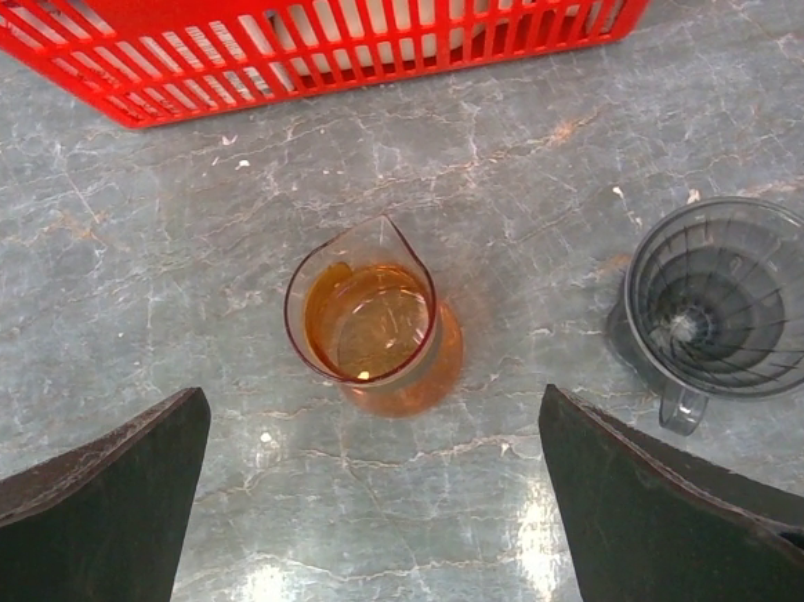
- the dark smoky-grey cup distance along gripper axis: 14.9 centimeters.
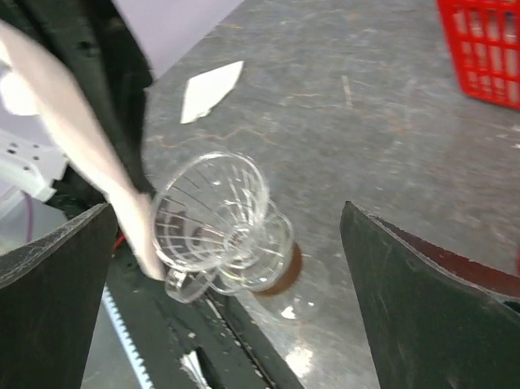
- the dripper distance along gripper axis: 11.9 centimeters.
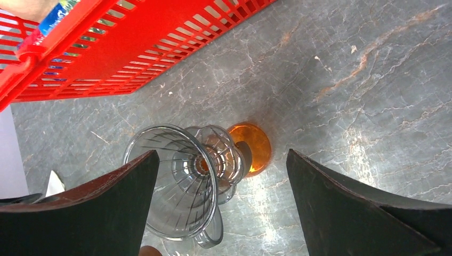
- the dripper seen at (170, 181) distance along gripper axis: 3.5 centimeters.
